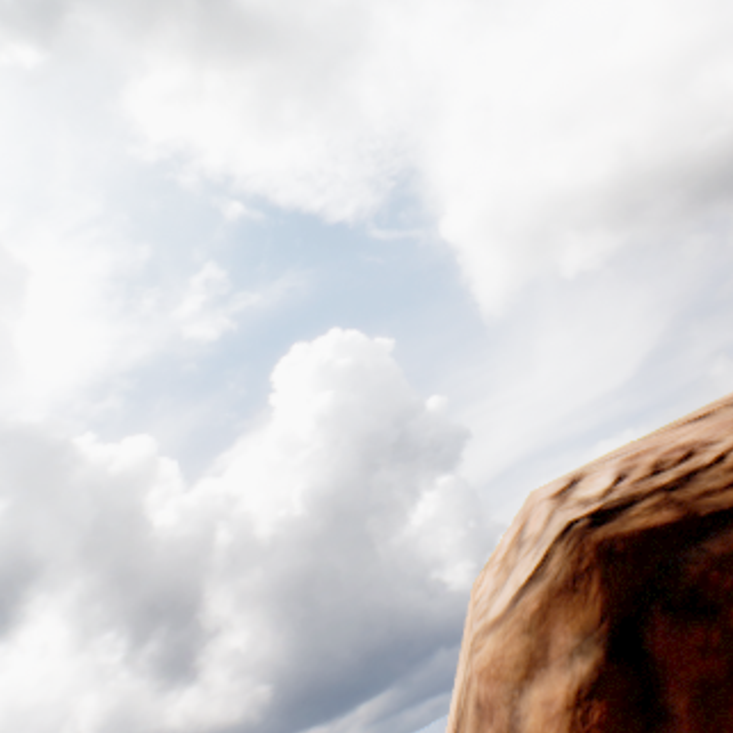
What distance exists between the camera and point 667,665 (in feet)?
10.0

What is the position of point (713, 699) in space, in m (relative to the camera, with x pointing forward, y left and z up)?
(2.91, -1.36, -1.27)

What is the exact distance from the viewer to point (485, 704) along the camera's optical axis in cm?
368

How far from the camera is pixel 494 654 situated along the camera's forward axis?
3.72 metres

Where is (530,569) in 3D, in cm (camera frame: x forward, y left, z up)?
(403, -90, -107)

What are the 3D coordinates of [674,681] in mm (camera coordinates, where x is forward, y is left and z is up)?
(3012, -1248, -1245)

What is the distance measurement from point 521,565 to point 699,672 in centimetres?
134

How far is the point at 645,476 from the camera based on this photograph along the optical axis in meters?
4.34

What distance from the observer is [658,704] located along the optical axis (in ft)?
9.84

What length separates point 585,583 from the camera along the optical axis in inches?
135

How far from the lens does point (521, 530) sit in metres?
4.75

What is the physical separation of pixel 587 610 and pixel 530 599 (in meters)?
0.39

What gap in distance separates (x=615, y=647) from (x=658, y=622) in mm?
212

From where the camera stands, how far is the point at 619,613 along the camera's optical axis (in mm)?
3257

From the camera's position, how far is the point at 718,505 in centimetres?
349

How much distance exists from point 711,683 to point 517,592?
1180 mm
